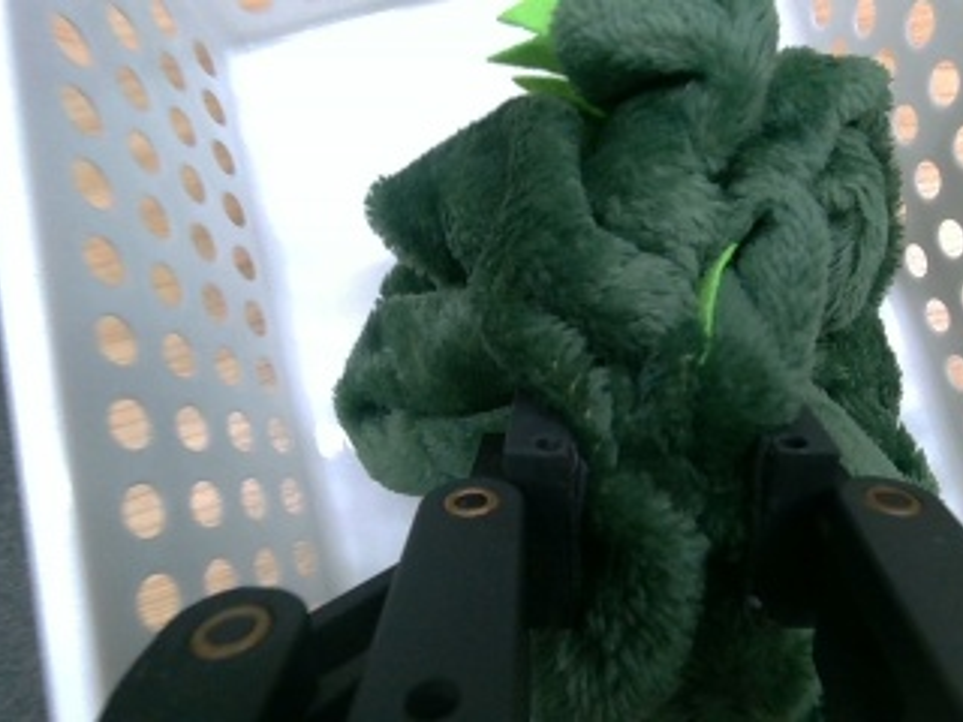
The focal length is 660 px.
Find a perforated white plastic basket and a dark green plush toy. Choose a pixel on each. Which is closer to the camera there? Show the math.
Perforated white plastic basket: pixel (197, 127), depth ≈ 15.1 cm
Dark green plush toy: pixel (642, 233), depth ≈ 7.8 cm
Comparison: 7.8 < 15.1
Closer: dark green plush toy
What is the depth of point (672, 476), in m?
0.081
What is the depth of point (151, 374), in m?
0.112
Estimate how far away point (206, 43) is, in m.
0.167
